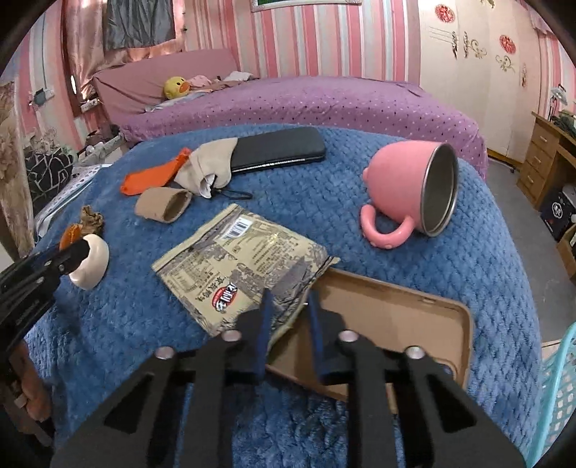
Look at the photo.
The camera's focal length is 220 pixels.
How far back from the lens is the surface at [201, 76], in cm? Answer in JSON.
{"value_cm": 169.9}

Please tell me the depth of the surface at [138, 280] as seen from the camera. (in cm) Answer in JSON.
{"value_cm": 15.9}

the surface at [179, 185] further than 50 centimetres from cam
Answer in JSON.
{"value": false}

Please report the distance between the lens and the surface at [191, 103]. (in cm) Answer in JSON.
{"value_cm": 110.8}

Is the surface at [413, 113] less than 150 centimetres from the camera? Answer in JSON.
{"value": true}

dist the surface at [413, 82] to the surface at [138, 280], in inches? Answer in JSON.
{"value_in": 102.4}

